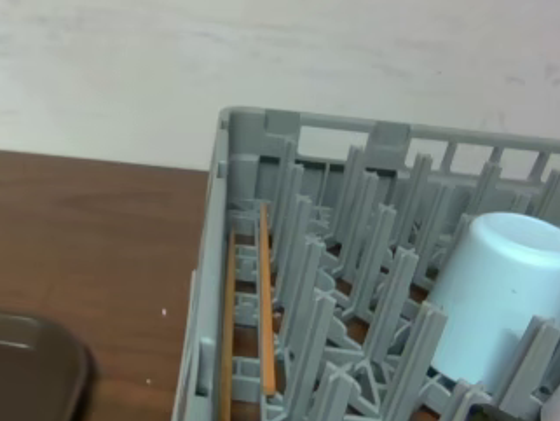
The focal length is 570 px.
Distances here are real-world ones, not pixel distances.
* **the point at 168,27–the point at 545,9 distance:** 33.8 cm
* **the point at 129,386–the point at 452,11 distance:** 44.0 cm
* **real distance the point at 253,390 to the point at 105,165:** 35.2 cm
* **the point at 161,353 depth from viewpoint:** 35.0 cm
* **the point at 253,390/the point at 105,165 farther from lens:** the point at 105,165
* **nearest to cam (the point at 129,386|the point at 452,11):** the point at 129,386
* **the point at 168,27 observed depth:** 53.9 cm
* **the point at 545,9 observed depth:** 56.7 cm
